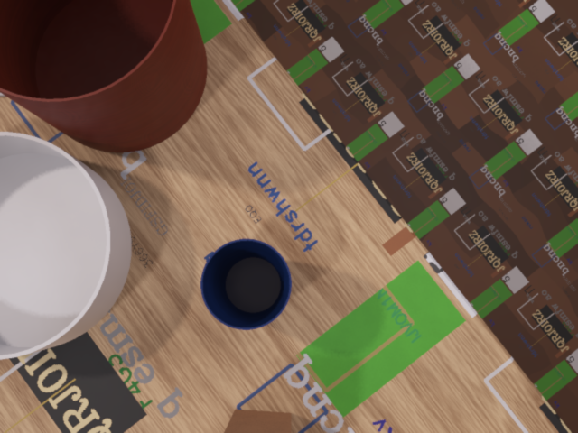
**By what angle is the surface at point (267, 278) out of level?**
0°

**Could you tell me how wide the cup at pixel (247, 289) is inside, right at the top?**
0.052 metres

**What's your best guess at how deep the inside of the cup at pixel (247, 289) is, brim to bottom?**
0.075 metres

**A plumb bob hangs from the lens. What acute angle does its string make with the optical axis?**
6°

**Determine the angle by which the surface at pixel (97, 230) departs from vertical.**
90°

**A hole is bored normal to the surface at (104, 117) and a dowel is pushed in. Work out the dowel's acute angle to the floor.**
1°

